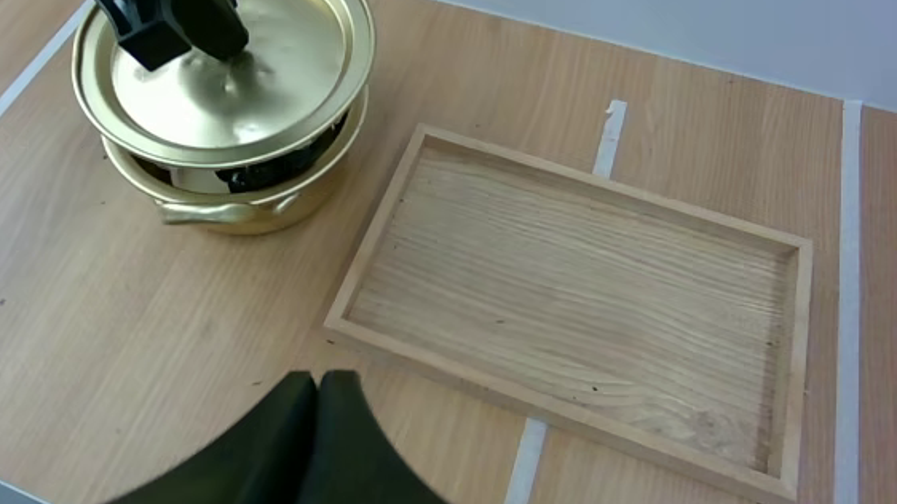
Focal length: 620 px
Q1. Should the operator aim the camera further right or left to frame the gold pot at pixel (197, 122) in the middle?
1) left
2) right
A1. 1) left

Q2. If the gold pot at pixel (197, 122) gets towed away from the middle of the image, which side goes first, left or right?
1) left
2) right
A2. 1) left

